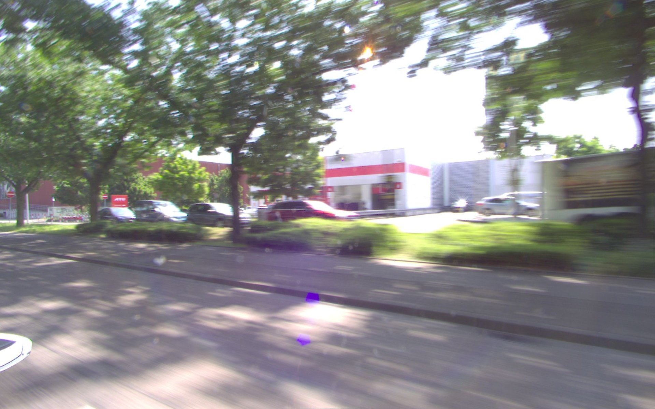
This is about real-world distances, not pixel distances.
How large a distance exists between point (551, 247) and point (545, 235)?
5.41ft

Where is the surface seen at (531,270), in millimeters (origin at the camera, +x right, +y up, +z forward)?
(4075, -1150, 6711)

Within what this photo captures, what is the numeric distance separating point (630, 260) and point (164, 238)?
14.4 meters

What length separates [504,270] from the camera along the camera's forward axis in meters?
6.84

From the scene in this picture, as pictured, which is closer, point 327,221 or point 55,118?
point 327,221

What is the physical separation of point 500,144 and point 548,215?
1170 cm

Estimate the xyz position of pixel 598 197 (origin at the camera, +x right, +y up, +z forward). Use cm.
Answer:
(763, 35, 944)

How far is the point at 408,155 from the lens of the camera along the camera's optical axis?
1438 inches

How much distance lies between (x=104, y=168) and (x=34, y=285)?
12.5m

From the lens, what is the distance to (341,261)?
831 centimetres

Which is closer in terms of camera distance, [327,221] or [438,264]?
[438,264]

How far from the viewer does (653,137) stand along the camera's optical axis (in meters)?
6.61

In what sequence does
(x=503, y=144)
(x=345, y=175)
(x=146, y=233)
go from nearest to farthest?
1. (x=146, y=233)
2. (x=503, y=144)
3. (x=345, y=175)

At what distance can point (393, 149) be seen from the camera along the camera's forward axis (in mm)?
36304

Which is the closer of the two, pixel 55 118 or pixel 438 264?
pixel 438 264

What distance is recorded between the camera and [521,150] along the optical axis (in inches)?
851

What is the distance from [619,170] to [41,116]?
20878 millimetres

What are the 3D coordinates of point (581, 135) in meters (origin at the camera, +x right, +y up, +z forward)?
(34.99, 9.94, 46.18)

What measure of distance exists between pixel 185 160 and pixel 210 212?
63.5ft

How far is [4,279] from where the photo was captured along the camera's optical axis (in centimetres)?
751

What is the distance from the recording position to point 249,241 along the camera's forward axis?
11001 millimetres

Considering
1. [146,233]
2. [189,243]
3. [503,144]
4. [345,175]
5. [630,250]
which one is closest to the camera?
[630,250]

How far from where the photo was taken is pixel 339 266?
7.73m
